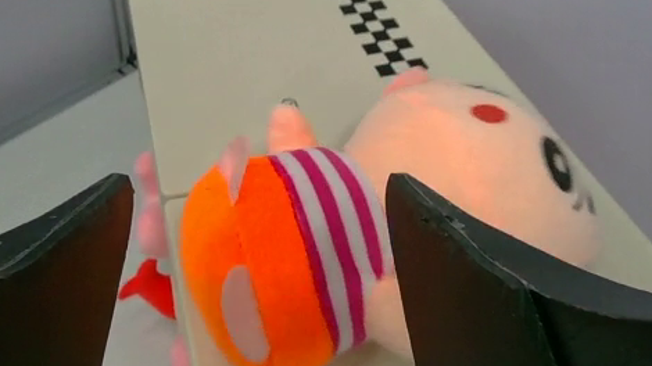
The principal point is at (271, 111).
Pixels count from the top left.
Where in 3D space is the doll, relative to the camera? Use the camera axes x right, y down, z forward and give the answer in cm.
0.5, 4.7, 18.4
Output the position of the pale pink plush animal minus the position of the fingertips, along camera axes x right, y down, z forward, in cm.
8.0, -0.6, 5.0
